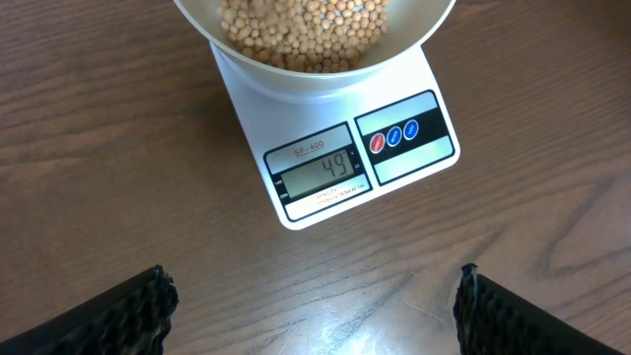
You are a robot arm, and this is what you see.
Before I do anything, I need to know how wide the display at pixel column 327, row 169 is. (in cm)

About 1.9 centimetres, judging by the image.

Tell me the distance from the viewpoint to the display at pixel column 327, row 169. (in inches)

9.6 inches or so.

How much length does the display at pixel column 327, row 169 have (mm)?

I'd guess 52 millimetres.

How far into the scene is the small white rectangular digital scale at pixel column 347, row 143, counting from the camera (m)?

Maybe 0.245 metres.

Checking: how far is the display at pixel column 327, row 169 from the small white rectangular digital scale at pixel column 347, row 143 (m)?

That's roughly 0.025 metres.

